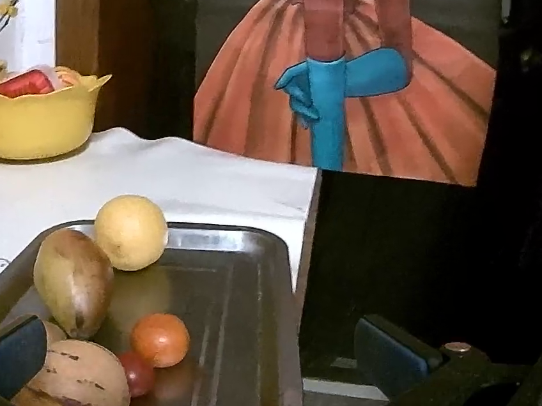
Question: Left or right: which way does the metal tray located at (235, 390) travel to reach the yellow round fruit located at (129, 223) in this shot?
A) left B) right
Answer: A)

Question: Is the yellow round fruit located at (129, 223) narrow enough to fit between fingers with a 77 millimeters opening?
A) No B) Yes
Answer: B)

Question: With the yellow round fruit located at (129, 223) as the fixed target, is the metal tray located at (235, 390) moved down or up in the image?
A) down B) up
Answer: B)

